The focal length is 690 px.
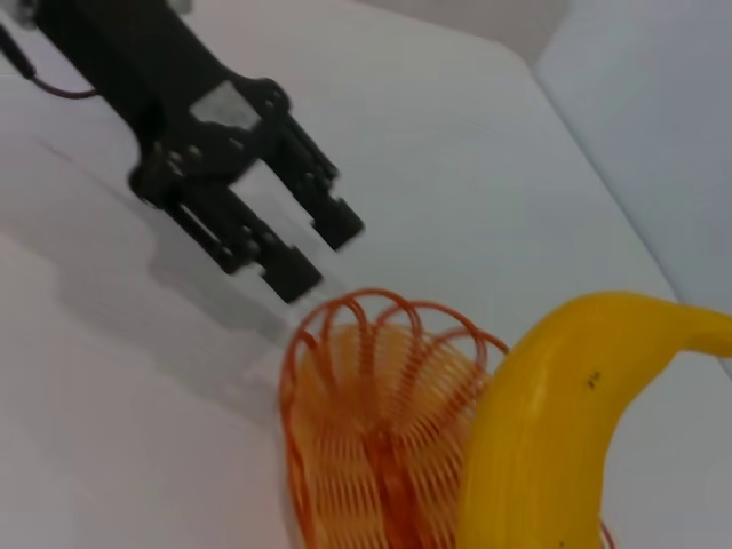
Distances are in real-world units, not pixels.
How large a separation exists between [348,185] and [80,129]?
0.150 metres

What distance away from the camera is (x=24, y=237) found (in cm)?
30.4

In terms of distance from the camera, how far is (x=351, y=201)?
16.20 inches

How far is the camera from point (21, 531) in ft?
0.746

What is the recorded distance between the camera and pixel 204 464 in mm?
268

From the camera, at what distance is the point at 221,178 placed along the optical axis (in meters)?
0.235

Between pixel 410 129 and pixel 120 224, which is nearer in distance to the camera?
pixel 120 224

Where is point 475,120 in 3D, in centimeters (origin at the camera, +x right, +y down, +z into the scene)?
(7.9, -12.1, 53.9)

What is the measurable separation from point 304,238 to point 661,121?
0.321 meters

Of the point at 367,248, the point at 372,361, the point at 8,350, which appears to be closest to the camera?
the point at 8,350

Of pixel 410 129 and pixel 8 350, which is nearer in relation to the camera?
pixel 8 350

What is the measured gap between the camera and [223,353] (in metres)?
0.304

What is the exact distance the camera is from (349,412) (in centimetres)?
30.1

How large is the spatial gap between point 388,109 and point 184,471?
316 mm

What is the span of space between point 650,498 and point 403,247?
0.184m

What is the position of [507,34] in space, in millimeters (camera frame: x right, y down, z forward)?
(129, -232, 671)

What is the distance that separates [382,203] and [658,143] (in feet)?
0.822

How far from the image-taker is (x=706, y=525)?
0.356 metres

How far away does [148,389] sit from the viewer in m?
0.279

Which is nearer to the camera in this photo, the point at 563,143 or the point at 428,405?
the point at 428,405

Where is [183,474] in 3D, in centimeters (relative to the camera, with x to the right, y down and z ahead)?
(-7.1, 7.4, 26.2)

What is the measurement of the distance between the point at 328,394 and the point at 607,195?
339 mm

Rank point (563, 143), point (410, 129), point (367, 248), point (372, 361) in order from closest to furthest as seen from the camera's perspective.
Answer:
point (372, 361), point (367, 248), point (410, 129), point (563, 143)
